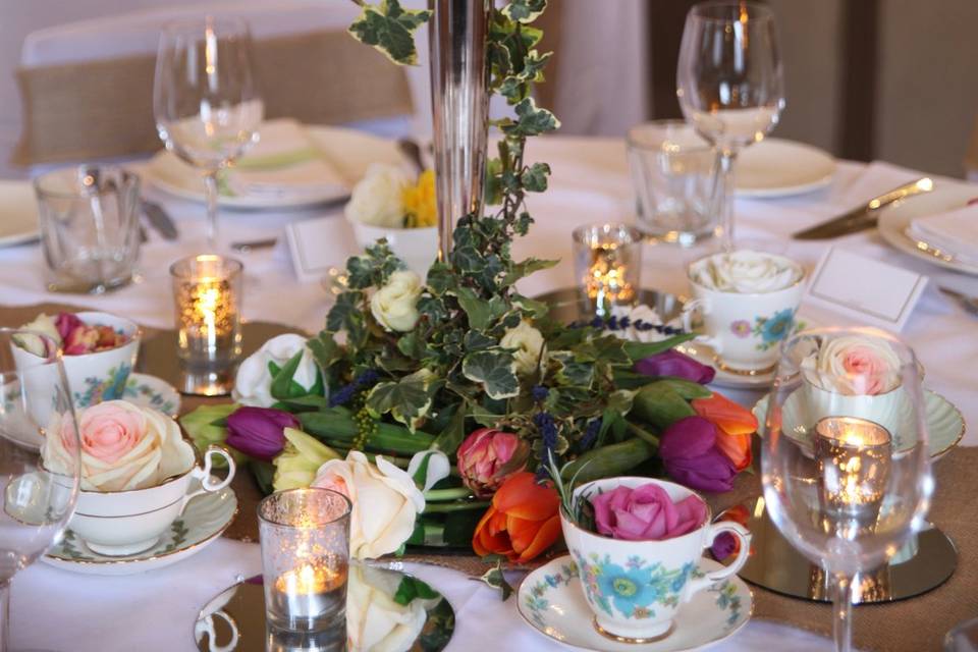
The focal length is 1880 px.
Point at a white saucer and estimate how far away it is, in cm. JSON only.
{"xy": [165, 549], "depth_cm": 120.4}
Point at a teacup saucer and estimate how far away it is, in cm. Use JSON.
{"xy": [936, 422], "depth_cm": 130.3}
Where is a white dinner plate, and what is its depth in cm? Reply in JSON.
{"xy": [325, 141], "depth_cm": 203.8}
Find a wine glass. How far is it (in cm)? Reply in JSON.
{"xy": [206, 98], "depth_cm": 170.7}
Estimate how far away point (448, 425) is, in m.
1.267
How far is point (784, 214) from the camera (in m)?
1.799
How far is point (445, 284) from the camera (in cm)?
124.1
